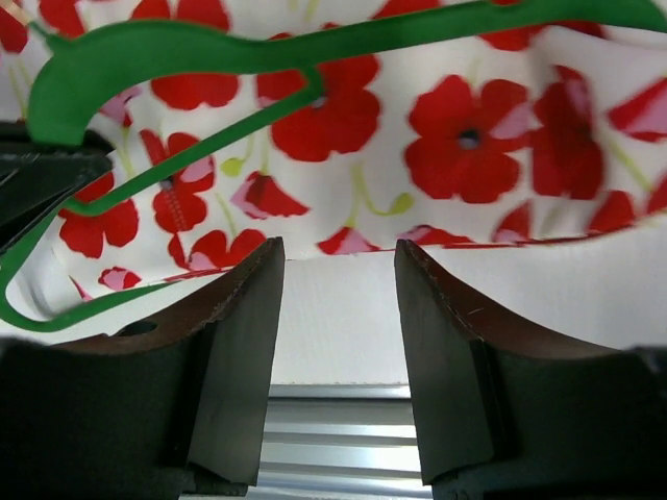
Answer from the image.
For the point at (469, 130) versus the point at (229, 391), the deeper object is the point at (469, 130).
Seen from the camera, the point at (381, 41) lies at a depth of 7.7 inches.
From the camera's viewpoint, the closer of the point at (329, 319) and the skirt near (459, 136) is the skirt near (459, 136).
Checking the point at (115, 479) against the point at (6, 192), the farther from the camera turns out to be the point at (6, 192).
The depth of the point at (472, 198) is 8.0 inches.
